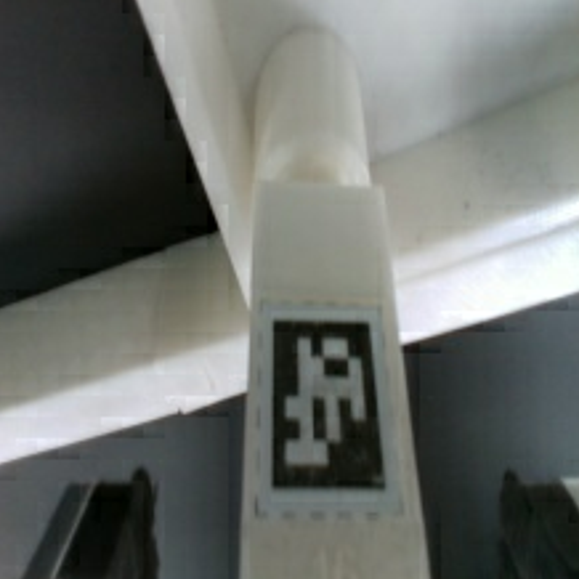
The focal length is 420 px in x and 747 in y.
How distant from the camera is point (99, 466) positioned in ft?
0.816

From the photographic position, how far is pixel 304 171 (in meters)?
0.101

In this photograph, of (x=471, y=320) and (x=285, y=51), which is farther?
(x=471, y=320)

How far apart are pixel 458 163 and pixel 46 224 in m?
0.144

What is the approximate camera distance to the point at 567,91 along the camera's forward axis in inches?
5.15

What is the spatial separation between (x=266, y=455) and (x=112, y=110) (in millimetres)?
92

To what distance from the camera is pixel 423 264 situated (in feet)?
0.420

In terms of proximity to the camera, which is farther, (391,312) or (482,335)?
(482,335)

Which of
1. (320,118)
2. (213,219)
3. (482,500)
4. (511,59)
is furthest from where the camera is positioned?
(482,500)

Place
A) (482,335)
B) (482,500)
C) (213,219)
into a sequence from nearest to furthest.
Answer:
(213,219)
(482,335)
(482,500)

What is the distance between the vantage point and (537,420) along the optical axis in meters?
0.241

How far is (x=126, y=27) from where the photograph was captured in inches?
4.71

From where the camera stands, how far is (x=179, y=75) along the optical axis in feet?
0.304

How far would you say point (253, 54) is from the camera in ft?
0.397

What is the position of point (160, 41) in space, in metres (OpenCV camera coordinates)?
(-0.027, -0.029, 0.088)

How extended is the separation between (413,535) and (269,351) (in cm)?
3.1

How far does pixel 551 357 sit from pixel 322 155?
0.168m

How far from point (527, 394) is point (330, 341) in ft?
0.623

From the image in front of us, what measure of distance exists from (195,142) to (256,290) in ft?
0.099

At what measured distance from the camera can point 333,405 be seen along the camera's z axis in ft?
0.254

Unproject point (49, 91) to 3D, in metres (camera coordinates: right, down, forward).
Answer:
(-0.073, -0.034, 0.129)

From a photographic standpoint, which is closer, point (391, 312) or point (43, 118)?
point (391, 312)

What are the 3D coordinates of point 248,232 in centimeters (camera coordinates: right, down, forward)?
(-1.2, -0.9, 11.9)
